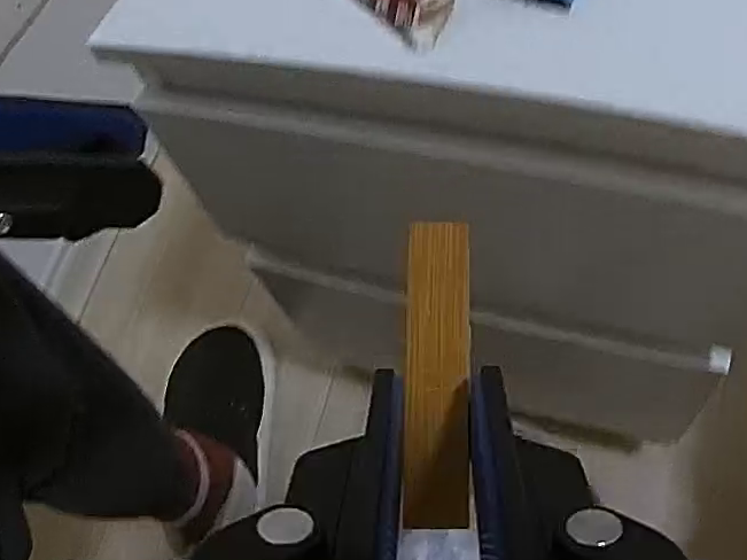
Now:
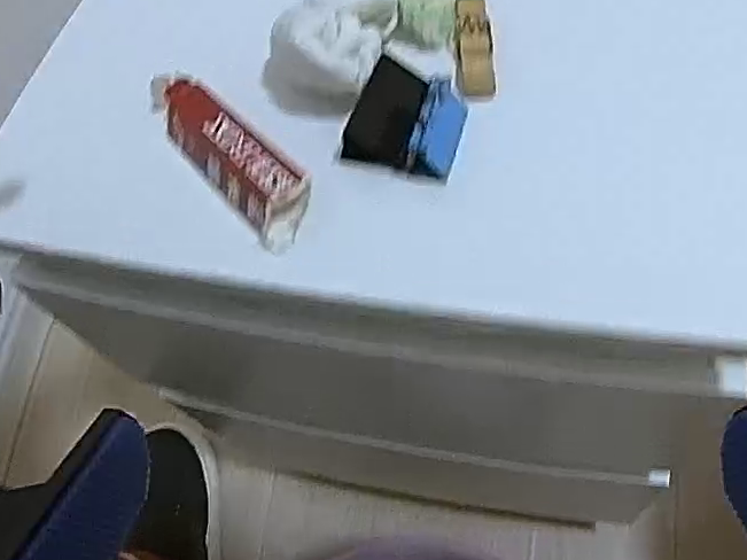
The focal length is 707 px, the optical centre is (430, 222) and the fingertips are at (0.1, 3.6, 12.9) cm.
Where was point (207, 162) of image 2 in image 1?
out of view
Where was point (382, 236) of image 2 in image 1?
[512, 45]
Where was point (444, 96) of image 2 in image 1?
out of view
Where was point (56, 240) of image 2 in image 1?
[207, 44]
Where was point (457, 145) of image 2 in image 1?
out of view
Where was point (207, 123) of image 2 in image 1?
out of view
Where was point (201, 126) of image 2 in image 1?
out of view
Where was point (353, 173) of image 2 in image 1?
out of view
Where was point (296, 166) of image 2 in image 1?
out of view
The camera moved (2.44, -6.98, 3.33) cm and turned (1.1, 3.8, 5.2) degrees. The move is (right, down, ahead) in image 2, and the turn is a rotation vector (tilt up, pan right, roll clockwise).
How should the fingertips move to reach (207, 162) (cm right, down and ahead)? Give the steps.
Match in image 1: out of view, so can't triangulate
Estimated depth ≈ 25.5 cm
Right of the camera ≈ -8.4 cm
Down from the camera ≈ -2.2 cm
From the fingertips = (right, down, depth) - fingertips = (-8.4, -2.2, 25.5) - (0.1, 3.6, 12.9) = (-8.5, -5.8, 12.6) cm
Would closing now pinch that exact spot? no
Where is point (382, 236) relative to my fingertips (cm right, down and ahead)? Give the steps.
Match in image 1: (512, 45)
Lens distortion: small
With the camera's turn undone = (512, 45) rotated by (-1.1, -3.8, -5.2) degrees = (449, 56)
Parallax in y = 56 - 236 = -180 px
Pixels from centre = 56 - 222 = -166 px
Depth = (focal length * move down - pixels from centre * move ahead) / parallax = (707 * (-6.98) - (-166) * 3.33) / (-180) = (-4934.86 - (-552.78)) / (-180) = -4382.08 / (-180) = 24.3 cm
Right of the camera = (x - centre x) * depth / focal length = (382 - 430) * 24.3 / 707 = -1.6 cm
Down from the camera = (y - centre y) * depth / focal length = (236 - 222) * 24.3 / 707 = 0.5 cm
From the fingertips = (right, down, depth) - fingertips = (-1.6, 0.5, 24.3) - (0.1, 3.6, 12.9) = (-1.7, -3.1, 11.4) cm
Would closing now pinch that exact spot? no
